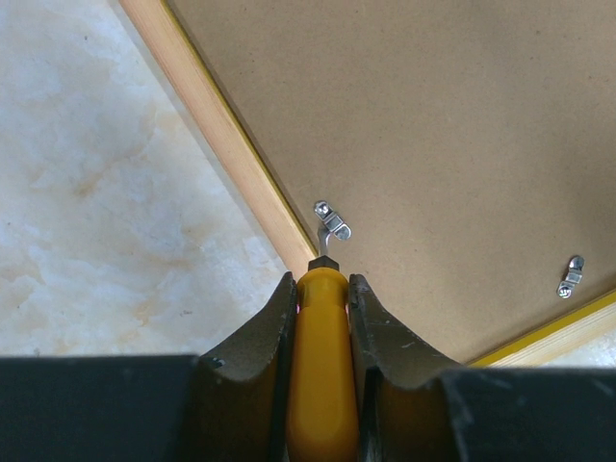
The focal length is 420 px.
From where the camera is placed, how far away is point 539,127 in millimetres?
193

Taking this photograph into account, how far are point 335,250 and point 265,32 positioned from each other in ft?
0.357

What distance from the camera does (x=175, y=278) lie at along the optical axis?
22.6 cm

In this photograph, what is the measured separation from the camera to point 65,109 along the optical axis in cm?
20.4

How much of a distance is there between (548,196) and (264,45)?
15.6 centimetres

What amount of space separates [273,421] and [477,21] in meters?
0.185

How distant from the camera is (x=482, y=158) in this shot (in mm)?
198

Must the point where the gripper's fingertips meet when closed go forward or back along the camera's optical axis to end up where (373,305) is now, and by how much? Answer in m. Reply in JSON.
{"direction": "back", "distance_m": 0.033}

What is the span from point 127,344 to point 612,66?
0.285 meters

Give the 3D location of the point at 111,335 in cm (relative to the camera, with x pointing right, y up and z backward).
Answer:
(-10.9, -5.8, -23.5)

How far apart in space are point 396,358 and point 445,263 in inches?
5.65

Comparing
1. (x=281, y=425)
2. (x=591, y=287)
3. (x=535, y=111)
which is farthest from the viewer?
(x=591, y=287)

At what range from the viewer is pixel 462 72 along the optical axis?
0.618 ft

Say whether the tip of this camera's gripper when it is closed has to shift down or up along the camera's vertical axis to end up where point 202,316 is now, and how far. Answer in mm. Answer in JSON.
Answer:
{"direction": "down", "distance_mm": 28}

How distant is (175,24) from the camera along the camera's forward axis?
0.622 feet

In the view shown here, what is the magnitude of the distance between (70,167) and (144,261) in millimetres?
58

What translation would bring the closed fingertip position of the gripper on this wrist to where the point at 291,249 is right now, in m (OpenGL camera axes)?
(-0.015, 0.010, -0.062)

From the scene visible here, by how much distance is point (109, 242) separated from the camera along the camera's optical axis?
22.1cm

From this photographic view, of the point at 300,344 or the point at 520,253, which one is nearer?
the point at 300,344

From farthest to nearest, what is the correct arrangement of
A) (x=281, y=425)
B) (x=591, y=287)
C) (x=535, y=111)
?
(x=591, y=287)
(x=535, y=111)
(x=281, y=425)

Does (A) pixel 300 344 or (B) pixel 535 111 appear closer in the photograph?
(A) pixel 300 344

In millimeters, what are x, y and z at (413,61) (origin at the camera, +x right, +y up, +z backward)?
(48, 78, -188)

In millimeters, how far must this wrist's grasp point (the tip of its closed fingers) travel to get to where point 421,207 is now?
81

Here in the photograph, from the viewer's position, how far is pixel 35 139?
0.208 meters

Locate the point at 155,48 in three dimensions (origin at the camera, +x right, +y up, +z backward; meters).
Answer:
(-0.071, 0.085, -0.195)

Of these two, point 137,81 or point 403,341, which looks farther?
point 137,81

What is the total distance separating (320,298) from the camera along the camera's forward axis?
12.6cm
